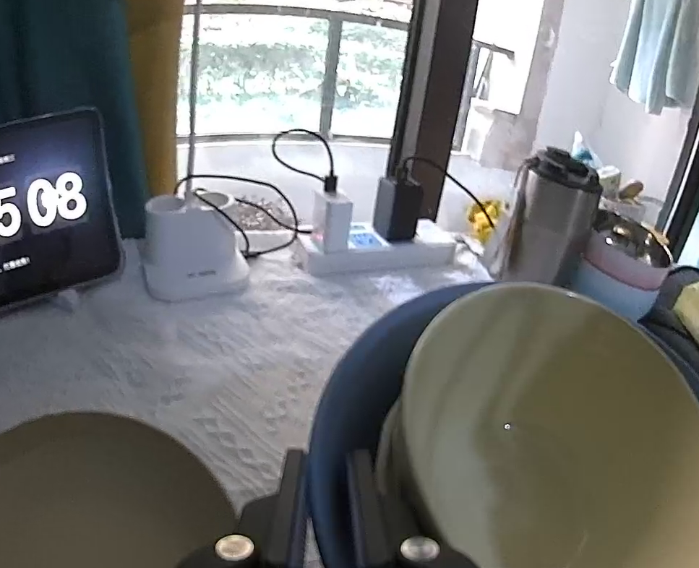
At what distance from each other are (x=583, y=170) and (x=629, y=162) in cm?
234.5

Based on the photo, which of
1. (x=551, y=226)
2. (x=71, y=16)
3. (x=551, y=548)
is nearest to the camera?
(x=551, y=548)

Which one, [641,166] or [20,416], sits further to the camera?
[641,166]

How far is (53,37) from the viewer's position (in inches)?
11.98

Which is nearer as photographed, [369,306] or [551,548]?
[551,548]

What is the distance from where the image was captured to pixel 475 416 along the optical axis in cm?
15.3

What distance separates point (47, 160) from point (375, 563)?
0.440 meters

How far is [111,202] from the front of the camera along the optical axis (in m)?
0.386

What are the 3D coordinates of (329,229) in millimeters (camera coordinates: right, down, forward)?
(-19, -55, 447)

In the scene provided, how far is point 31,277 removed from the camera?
0.336 metres

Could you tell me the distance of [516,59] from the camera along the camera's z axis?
208.4 cm

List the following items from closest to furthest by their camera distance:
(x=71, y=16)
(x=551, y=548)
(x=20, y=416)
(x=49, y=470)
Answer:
(x=551, y=548) → (x=49, y=470) → (x=20, y=416) → (x=71, y=16)

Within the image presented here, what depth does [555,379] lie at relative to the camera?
158 millimetres

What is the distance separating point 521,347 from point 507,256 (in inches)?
13.10

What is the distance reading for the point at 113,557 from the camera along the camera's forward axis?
0.173 metres

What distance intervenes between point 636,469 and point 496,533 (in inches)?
2.40

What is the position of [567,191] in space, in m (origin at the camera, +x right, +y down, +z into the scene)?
(0.211, -0.096, 0.390)

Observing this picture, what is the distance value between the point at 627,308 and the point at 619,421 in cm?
35.3

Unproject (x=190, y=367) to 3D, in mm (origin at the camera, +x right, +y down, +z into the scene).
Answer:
(-121, 61, 318)

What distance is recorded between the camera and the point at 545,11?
1.860m

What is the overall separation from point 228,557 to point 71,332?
1.110ft

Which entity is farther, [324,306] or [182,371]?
[324,306]

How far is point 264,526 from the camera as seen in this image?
79mm
